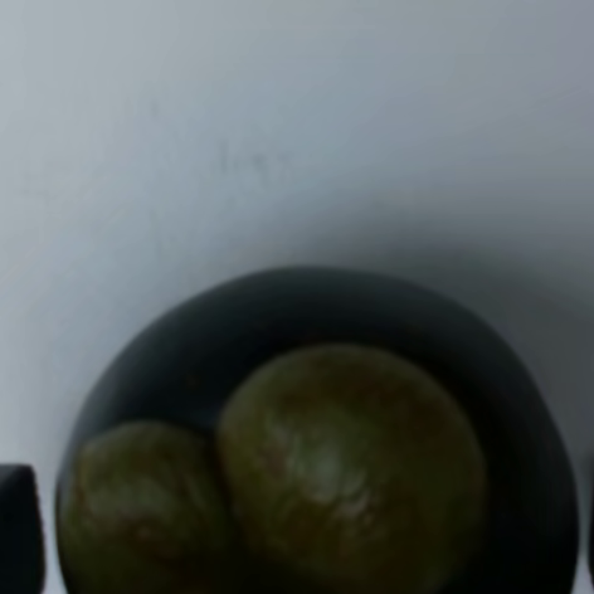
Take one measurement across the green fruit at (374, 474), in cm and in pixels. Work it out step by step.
Real size ≈ 2.6 cm
Edge pixels: (225, 474), (485, 474)
Size in pixels = 485 − 225 = 260 px
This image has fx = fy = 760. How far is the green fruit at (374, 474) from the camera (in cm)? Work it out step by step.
Distance from the camera = focal length × real size ÷ size in pixels = 760 × 2.6 ÷ 260 = 7.6 cm
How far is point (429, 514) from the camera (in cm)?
7.1
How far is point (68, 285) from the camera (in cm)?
12.3
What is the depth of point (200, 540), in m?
0.075
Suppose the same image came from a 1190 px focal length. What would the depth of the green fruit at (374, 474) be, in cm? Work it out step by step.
Distance from the camera = focal length × real size ÷ size in pixels = 1190 × 2.6 ÷ 260 = 11.9 cm
